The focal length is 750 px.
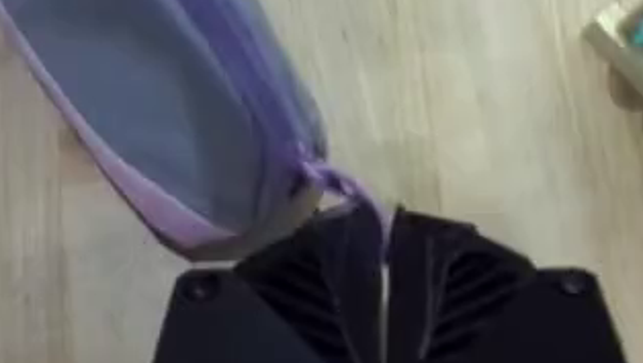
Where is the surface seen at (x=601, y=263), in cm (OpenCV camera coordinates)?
(12.9, 3.8, 33.6)

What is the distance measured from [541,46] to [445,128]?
2.68 inches

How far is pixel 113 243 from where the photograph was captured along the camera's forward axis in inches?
12.00

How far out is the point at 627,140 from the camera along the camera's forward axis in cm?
35.3

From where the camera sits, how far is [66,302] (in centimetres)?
29.7

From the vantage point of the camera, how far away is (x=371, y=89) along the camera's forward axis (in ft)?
1.109

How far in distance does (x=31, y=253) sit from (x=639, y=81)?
28.1 cm

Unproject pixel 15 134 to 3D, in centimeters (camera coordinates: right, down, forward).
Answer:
(-12.1, -1.9, 30.9)

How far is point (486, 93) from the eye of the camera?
34.7 cm

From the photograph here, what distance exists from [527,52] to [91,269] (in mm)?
219

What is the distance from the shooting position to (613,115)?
1.165 feet

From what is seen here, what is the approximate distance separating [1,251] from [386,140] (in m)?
0.162

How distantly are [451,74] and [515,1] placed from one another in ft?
0.177

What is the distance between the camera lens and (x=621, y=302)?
1.094 ft

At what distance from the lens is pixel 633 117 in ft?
1.170

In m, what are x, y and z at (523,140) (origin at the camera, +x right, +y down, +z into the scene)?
(0.095, -0.019, 0.344)

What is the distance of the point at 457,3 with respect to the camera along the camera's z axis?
0.355 metres
